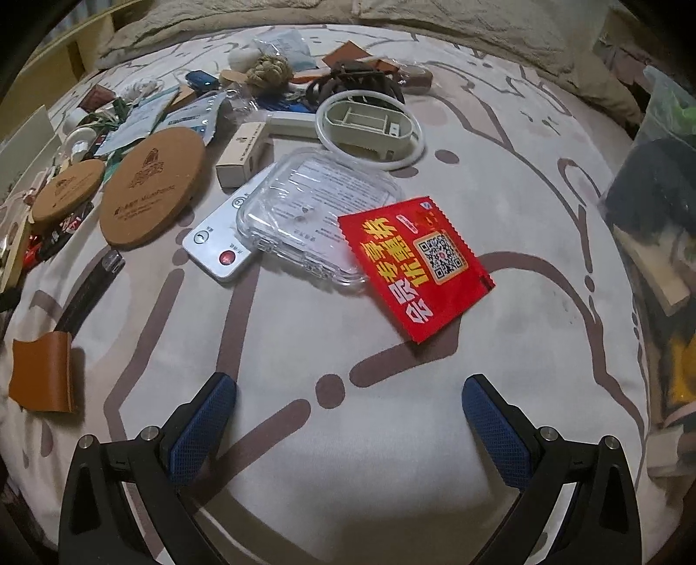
<question>Quick one: the surface at <243, 296> or the surface at <510, 228>, which is farther out from the camera?</question>
<answer>the surface at <510, 228></answer>
<question>Quick one: the surface at <348, 411> or the surface at <245, 253>, which is farther out from the camera?</question>
<answer>the surface at <245, 253></answer>
<question>Quick one: the surface at <316, 278> or the surface at <492, 111>, which is farther out from the camera?</question>
<answer>the surface at <492, 111></answer>
<question>In this picture, how far from the camera is the surface at <436, 324>? Answer in meters.</question>
<answer>0.114 m</answer>
<question>How far is the surface at <243, 296> located from the surface at <245, 253>? Answer in meters.</question>
<answer>0.022 m</answer>
